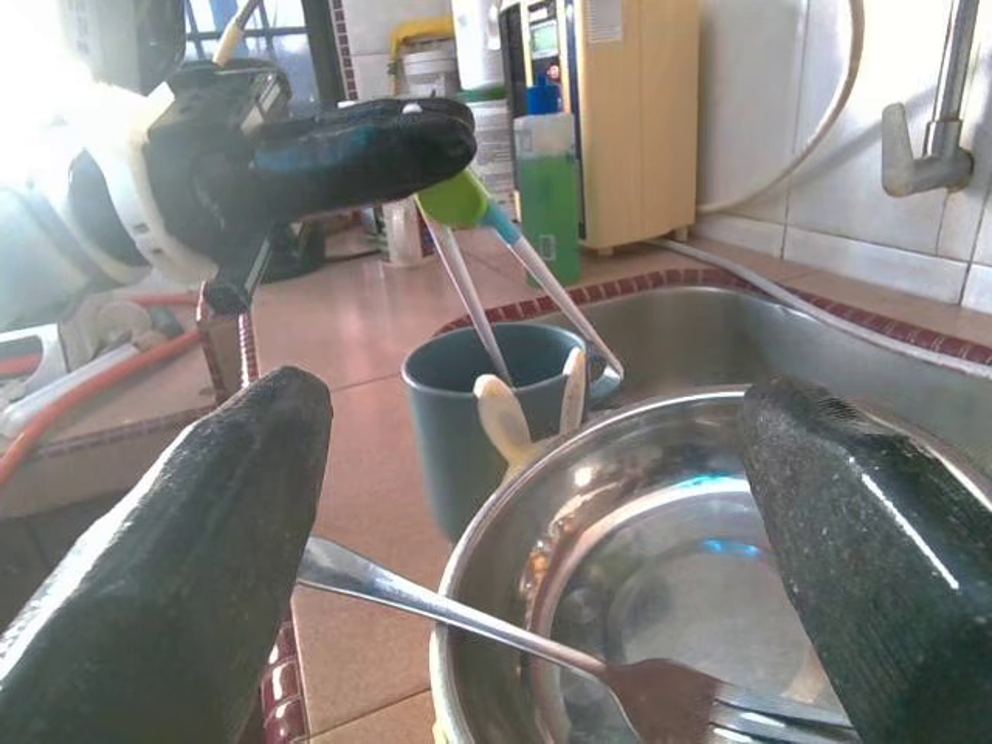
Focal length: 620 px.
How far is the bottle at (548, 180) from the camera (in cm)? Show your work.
True span ≈ 5.8 cm
Opposite edges: (519, 183), (577, 178)
Span in the image = √((577 - 519)² + (183 - 178)²) = 58 px
Distance from the camera = focal length · true span / span in the image = 620 · 5.8 / 58 = 62.0 cm
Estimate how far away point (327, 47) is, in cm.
113.9
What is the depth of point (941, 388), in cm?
45.3
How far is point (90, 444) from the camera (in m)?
0.700
